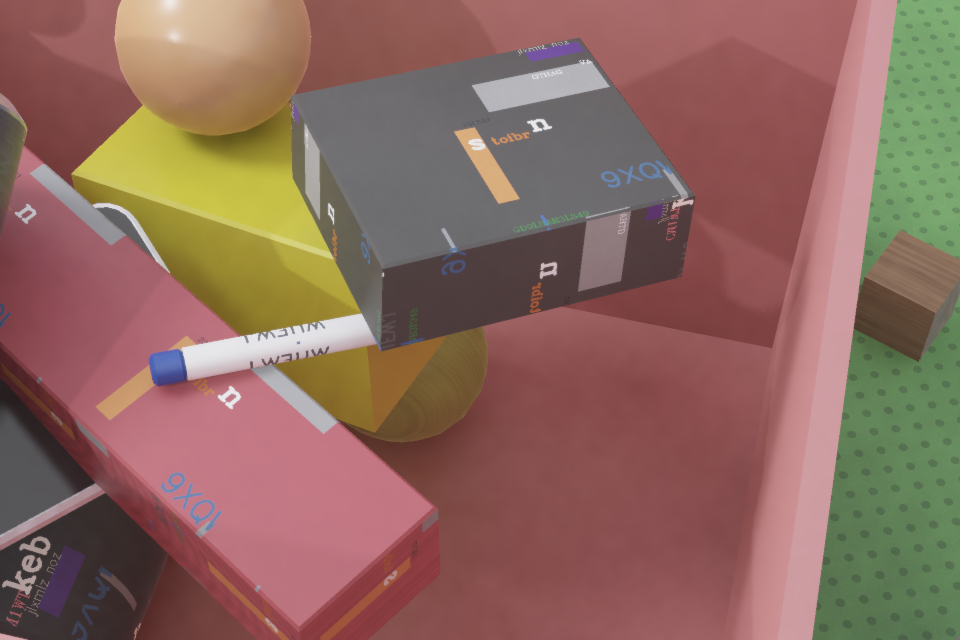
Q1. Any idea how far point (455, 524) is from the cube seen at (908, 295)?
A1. 7.2in

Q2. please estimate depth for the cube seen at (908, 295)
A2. 26.2in

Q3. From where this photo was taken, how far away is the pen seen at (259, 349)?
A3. 18.5in

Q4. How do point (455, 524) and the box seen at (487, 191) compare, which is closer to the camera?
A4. the box seen at (487, 191)

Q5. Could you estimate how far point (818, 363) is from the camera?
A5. 15.7in

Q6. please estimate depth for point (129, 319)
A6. 19.0in

